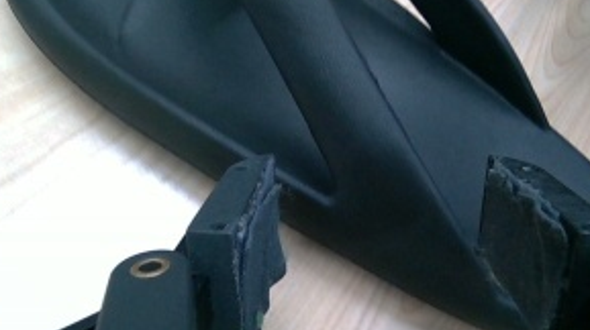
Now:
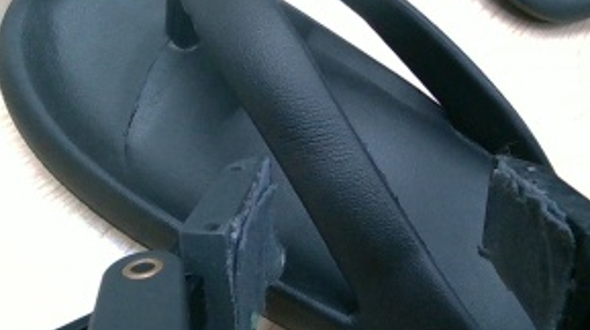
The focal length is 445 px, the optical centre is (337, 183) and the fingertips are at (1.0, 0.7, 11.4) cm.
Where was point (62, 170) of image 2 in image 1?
[58, 51]
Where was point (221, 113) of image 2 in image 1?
[218, 15]
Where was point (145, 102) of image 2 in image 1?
[141, 0]
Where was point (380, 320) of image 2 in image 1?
[367, 211]
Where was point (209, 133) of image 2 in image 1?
[205, 34]
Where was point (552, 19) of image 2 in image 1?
out of view
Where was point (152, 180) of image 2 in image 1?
[145, 67]
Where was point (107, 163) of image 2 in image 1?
[103, 49]
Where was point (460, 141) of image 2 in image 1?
[451, 64]
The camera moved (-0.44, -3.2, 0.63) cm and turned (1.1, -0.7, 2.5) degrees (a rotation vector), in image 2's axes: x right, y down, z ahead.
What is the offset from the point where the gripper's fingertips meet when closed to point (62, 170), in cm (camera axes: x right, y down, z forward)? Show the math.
Same point in image 1: (58, 51)
Lens distortion: small
With the camera's turn undone = (58, 51) rotated by (-1.1, 0.7, -2.5) degrees = (62, 73)
Parallax in y = 73 - 170 = -97 px
Pixels from centre = 73 - 183 = -110 px
Depth = (focal length * move down - pixels from centre * move ahead) / parallax = (445 * (-3.2) - (-110) * 0.63) / (-97) = (-1424 - (-69.3)) / (-97) = -1354.7 / (-97) = 14.0 cm
Right of the camera = (x - centre x) * depth / focal length = (62 - 337) * 14.0 / 445 = -8.7 cm
Down from the camera = (y - centre y) * depth / focal length = (170 - 183) * 14.0 / 445 = -0.4 cm
From the fingertips = (right, down, depth) - fingertips = (-8.7, -0.4, 14.0) - (1.0, 0.7, 11.4) = (-9.7, -1.1, 2.6) cm
If I closed now, would that point be between the fingertips? no
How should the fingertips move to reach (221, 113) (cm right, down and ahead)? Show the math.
Same point in image 1: (218, 15)
Lens distortion: small
With the camera's turn undone = (218, 15) rotated by (-1.1, 0.7, -2.5) degrees = (218, 30)
Parallax in y = 30 - 113 = -83 px
Pixels from centre = 30 - 183 = -153 px
Depth = (focal length * move down - pixels from centre * move ahead) / parallax = (445 * (-3.2) - (-153) * 0.63) / (-83) = (-1424 - (-96.39)) / (-83) = -1327.61 / (-83) = 16.0 cm
Right of the camera = (x - centre x) * depth / focal length = (221 - 337) * 16.0 / 445 = -4.2 cm
Down from the camera = (y - centre y) * depth / focal length = (113 - 183) * 16.0 / 445 = -2.5 cm
From the fingertips = (right, down, depth) - fingertips = (-4.2, -2.5, 16.0) - (1.0, 0.7, 11.4) = (-5.2, -3.2, 4.6) cm
If I closed now, would that point be between the fingertips? no
